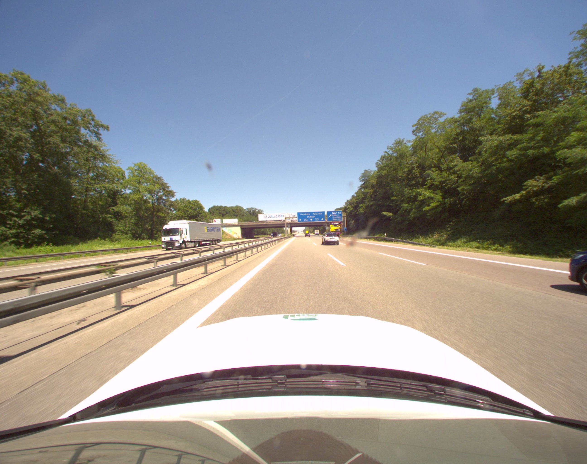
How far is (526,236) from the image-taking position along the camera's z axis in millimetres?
16709

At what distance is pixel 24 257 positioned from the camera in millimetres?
20997

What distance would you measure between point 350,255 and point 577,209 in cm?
1439

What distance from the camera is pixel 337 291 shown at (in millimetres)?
5574

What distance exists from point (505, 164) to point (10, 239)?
55644 mm

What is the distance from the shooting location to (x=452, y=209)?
28.0 m

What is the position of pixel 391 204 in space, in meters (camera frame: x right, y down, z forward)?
(18.24, -5.09, 42.48)

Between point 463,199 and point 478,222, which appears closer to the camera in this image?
point 478,222

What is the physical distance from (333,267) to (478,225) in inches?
841

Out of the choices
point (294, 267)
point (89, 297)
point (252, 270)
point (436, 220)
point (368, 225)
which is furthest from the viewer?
point (368, 225)

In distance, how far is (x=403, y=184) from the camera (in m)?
40.1

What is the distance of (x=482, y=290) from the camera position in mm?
5570

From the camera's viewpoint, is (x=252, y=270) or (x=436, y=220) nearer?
(x=252, y=270)

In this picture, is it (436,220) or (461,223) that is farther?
(436,220)

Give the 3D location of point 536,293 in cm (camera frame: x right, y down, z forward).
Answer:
(569, 147, 522)

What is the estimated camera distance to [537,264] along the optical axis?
982 centimetres

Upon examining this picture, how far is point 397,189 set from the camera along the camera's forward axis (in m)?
35.6

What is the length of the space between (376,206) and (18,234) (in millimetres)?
58016

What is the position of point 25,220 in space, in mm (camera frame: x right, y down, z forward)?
(-35215, -1358, 28417)

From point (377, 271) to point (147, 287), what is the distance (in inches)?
305

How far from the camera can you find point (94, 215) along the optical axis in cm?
4254

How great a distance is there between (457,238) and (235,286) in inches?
934

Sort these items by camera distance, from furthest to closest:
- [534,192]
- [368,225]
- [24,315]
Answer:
1. [368,225]
2. [534,192]
3. [24,315]
